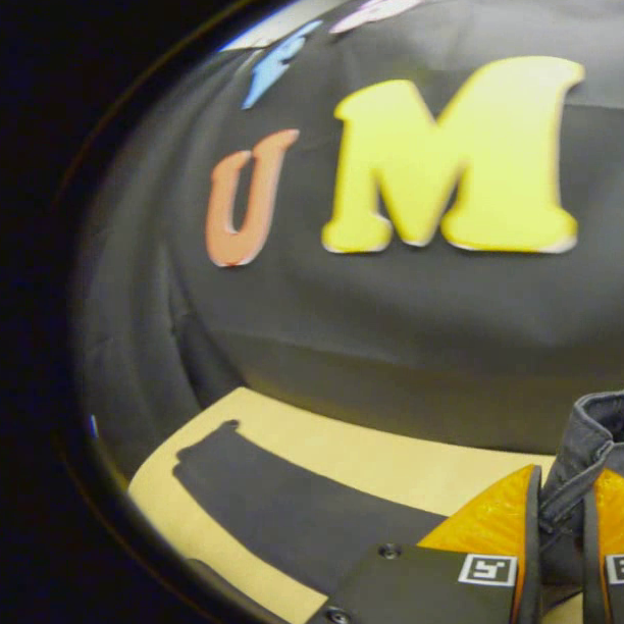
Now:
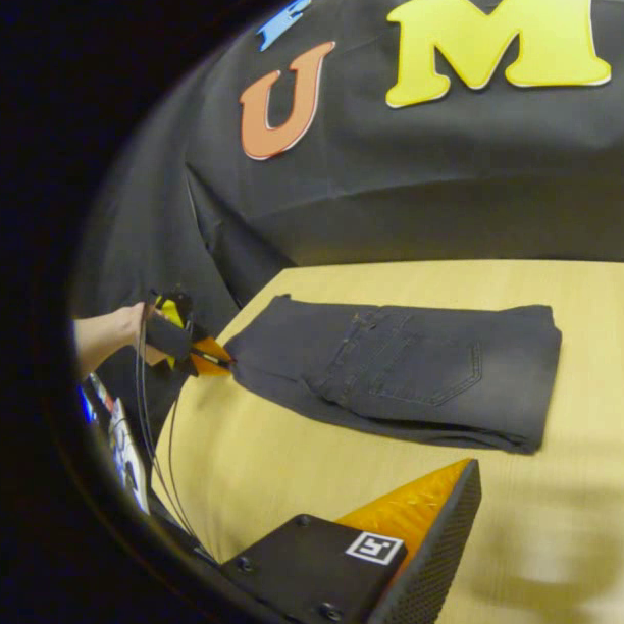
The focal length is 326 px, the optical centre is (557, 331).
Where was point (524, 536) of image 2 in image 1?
out of view
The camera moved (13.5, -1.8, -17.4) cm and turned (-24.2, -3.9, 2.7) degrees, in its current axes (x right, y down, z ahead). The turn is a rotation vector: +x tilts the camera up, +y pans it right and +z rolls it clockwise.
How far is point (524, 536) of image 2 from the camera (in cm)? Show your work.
In image 1: out of view, so can't triangulate
Depth by eye: about 24.4 cm
